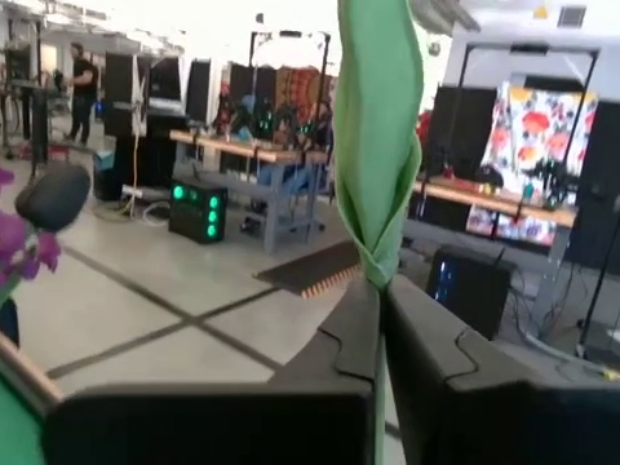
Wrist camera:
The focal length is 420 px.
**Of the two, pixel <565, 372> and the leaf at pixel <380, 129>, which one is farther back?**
pixel <565, 372>

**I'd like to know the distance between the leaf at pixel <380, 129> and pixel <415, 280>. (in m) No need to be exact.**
approximately 3.1 m

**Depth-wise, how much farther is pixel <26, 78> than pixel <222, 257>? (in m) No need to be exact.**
approximately 1.1 m

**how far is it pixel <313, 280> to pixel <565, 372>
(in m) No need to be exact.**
approximately 1.6 m

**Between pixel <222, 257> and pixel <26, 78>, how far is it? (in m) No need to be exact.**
approximately 3.0 m

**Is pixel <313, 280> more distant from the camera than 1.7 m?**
yes

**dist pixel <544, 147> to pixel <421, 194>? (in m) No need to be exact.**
approximately 1.2 m

